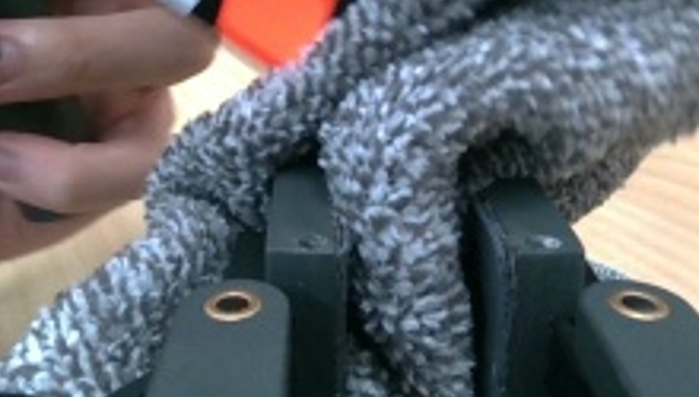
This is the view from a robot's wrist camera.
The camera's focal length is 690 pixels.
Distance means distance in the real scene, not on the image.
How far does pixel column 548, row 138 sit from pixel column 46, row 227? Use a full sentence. The segment joining pixel column 46, row 227 and pixel column 548, row 138 has a length of 14.3cm.
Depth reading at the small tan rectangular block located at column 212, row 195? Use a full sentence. I can't answer that: there isn't a small tan rectangular block in the photo.
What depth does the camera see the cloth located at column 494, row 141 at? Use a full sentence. The cloth located at column 494, row 141 is at a depth of 8.5cm.
